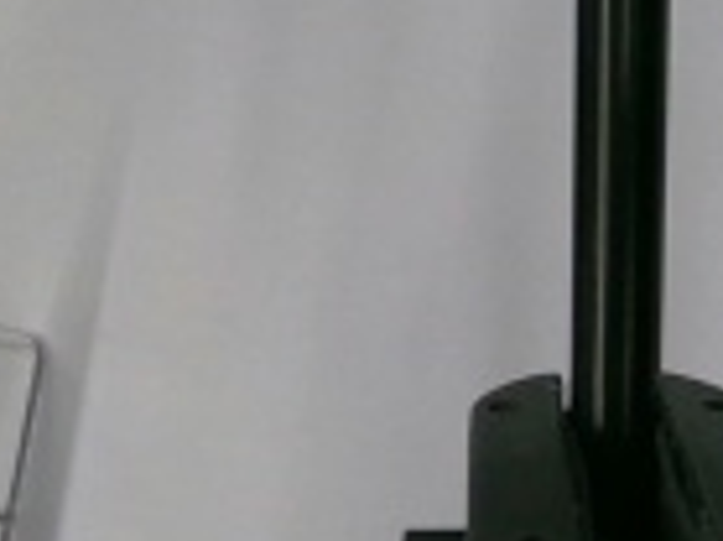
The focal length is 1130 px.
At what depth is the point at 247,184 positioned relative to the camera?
0.24 metres

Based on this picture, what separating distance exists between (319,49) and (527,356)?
0.281 feet

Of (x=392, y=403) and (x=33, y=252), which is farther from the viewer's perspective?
(x=33, y=252)

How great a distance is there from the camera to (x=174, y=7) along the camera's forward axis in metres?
0.27

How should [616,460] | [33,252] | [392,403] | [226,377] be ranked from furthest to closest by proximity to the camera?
[33,252], [226,377], [392,403], [616,460]

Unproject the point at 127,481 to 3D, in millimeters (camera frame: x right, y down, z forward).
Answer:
(-49, 45, 244)

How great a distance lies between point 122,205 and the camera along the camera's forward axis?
268mm

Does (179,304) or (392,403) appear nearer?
(392,403)

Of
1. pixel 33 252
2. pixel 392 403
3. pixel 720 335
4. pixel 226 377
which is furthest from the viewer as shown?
pixel 33 252

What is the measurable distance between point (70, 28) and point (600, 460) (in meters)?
0.24

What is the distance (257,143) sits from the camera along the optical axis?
0.24m

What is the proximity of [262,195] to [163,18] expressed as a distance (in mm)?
60

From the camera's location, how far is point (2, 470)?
261 millimetres

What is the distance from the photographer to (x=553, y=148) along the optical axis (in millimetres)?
198

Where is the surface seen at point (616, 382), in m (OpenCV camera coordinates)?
(0.020, 0.009, 0.085)

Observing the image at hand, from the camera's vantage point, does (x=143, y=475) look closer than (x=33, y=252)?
Yes

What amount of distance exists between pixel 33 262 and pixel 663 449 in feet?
0.73

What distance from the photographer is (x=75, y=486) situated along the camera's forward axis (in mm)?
254

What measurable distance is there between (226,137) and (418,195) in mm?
56

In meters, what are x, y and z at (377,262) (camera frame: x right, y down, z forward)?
(0.003, -0.001, 0.216)

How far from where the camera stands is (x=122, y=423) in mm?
250

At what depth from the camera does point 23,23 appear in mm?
310
